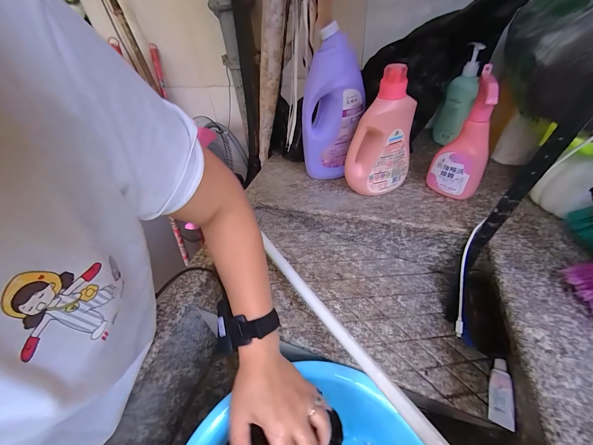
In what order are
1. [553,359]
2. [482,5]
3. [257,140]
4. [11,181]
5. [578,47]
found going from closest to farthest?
1. [11,181]
2. [553,359]
3. [578,47]
4. [482,5]
5. [257,140]

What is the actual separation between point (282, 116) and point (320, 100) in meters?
0.160

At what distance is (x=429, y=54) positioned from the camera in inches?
21.22

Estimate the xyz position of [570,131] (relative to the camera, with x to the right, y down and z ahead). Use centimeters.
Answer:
(32.7, -10.9, 30.5)

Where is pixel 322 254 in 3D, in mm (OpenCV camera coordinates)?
(54, 66, 528)

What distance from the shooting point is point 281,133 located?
680 mm

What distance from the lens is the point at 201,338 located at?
48.4 cm

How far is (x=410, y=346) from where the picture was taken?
425mm

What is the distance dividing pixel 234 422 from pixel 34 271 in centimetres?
26.3

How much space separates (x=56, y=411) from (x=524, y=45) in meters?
0.744

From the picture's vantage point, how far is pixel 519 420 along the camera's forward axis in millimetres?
367

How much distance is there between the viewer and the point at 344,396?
0.406 m

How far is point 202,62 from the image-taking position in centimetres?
84.0

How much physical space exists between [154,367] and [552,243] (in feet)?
2.158

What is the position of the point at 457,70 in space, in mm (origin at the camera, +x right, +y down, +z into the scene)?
(375, -355, 595)

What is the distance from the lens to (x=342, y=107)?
508 mm

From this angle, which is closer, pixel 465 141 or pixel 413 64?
pixel 465 141

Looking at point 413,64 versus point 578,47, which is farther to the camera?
point 413,64

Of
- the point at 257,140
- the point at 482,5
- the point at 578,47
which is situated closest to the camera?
the point at 578,47

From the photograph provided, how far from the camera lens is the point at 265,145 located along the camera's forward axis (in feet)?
2.361

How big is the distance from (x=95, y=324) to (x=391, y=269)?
19.14 inches

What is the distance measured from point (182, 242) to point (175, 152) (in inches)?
30.90

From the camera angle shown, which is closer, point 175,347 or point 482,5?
point 175,347
